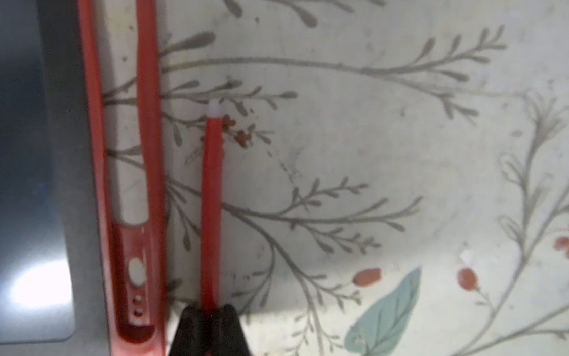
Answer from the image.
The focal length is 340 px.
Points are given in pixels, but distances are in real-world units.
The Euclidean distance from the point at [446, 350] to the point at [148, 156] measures four inches.
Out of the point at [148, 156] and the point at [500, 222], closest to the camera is the point at [148, 156].
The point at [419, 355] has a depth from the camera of five inches.
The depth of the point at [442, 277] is five inches.
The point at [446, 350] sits five inches from the camera.
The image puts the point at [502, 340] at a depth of five inches.
